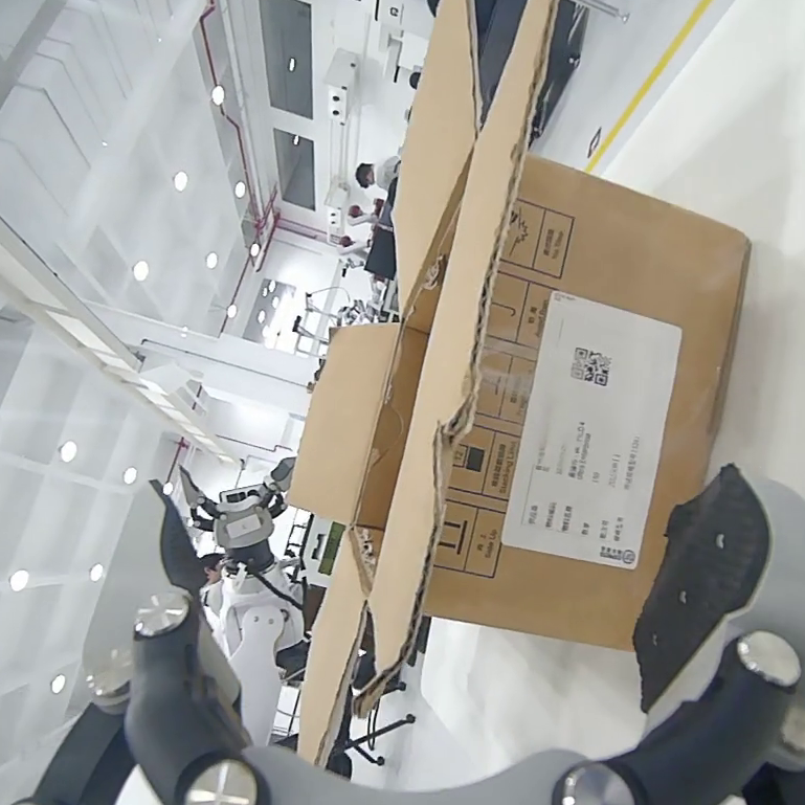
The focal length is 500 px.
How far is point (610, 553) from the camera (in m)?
0.26
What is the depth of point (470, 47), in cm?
24.2
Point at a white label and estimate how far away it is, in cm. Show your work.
Location: (597, 415)
Edge pixels: (568, 557), (617, 309)
Size in pixels = √((617 - 568)² + (557 - 309)²) = 253 px
True size ≈ 12.9 cm
Distance from the camera = focal length × true size / size in pixels = 500 × 12.9 / 253 = 25.5 cm
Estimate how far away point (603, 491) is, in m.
0.25
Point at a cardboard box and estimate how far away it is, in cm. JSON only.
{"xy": [504, 449], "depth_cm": 24.4}
